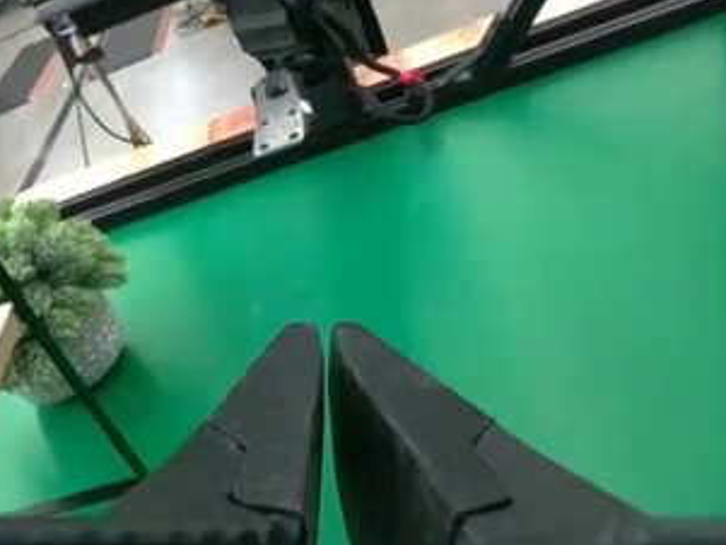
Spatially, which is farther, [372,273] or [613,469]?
[372,273]

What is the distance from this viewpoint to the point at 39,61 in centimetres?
510.2

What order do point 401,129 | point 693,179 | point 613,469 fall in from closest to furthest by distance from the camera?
1. point 613,469
2. point 693,179
3. point 401,129

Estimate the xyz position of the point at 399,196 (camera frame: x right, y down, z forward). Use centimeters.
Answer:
(2.7, -6.2, 63.5)

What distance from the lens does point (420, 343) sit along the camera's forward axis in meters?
0.494

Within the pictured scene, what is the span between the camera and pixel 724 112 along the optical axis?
23.00 inches

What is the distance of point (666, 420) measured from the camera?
1.317 feet

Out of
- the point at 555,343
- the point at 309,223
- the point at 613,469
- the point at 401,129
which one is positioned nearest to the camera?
the point at 613,469

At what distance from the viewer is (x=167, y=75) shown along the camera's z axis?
3.997 metres

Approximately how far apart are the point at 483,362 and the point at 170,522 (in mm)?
418

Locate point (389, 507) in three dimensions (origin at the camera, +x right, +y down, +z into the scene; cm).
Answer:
(0.2, 2.2, 7.7)

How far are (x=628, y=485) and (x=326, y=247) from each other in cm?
29.6

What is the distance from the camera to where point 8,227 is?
0.499 meters

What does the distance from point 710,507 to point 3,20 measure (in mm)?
6085

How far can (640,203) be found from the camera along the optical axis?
0.534m

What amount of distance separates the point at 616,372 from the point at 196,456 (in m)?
0.395

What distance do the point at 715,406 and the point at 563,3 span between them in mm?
505

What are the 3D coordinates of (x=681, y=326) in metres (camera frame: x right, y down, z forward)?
(0.167, 0.028, 0.445)

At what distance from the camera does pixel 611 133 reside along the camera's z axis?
60.7 cm

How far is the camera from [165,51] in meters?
4.336

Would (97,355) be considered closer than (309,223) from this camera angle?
Yes

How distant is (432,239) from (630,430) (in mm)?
211

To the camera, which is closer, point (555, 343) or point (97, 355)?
point (555, 343)
